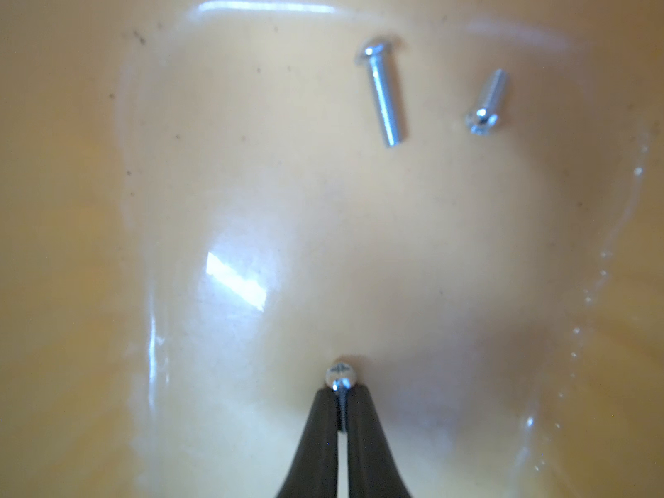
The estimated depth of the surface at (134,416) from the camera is 10.0 cm.
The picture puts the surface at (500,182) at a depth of 7.8 cm.
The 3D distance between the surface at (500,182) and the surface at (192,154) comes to 8.8 cm.
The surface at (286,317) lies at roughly 9.0 cm from the camera.
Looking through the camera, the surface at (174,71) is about 7.5 cm away.
